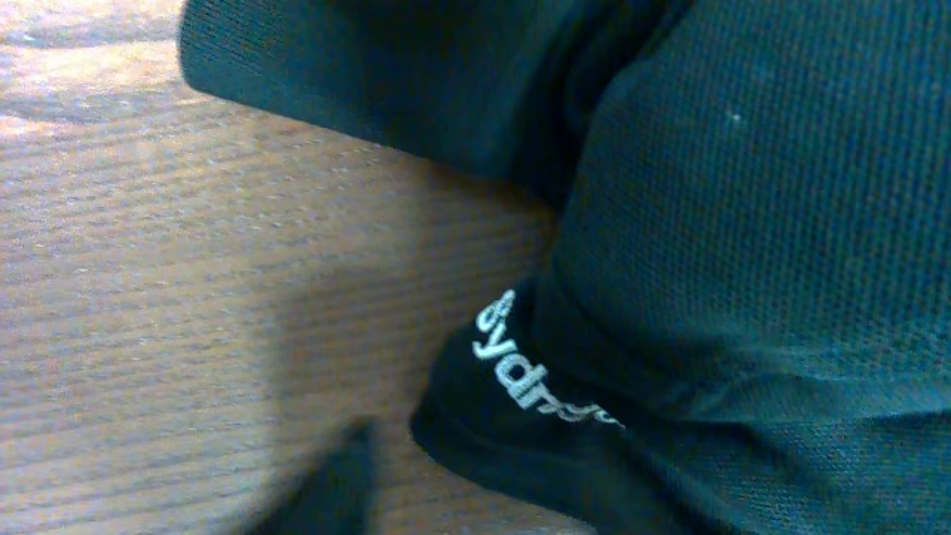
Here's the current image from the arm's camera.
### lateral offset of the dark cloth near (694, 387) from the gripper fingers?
right: 0.037 metres

